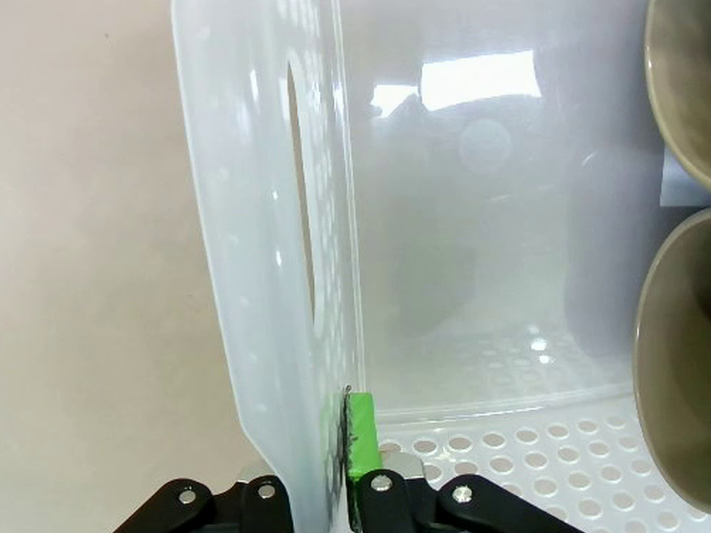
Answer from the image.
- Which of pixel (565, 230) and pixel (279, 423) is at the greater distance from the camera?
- As for pixel (565, 230) and pixel (279, 423), the farther away is pixel (565, 230).
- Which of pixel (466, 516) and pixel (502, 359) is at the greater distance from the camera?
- As for pixel (466, 516) and pixel (502, 359), the farther away is pixel (502, 359).
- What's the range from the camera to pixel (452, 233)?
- Pixel (452, 233) is at a depth of 6.5 inches.
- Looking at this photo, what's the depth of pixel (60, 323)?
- Pixel (60, 323) appears at a camera distance of 7.4 inches.
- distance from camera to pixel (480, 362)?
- Pixel (480, 362) lies at roughly 7.4 inches from the camera.
